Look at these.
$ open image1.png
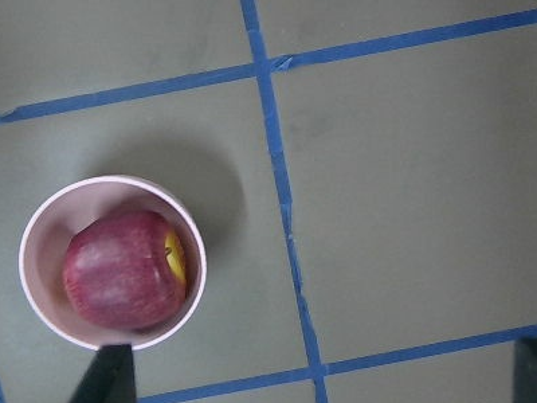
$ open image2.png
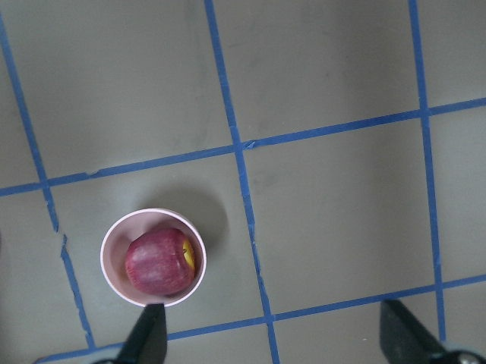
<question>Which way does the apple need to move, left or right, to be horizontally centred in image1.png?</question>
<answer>right</answer>
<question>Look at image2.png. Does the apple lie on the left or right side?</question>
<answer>left</answer>
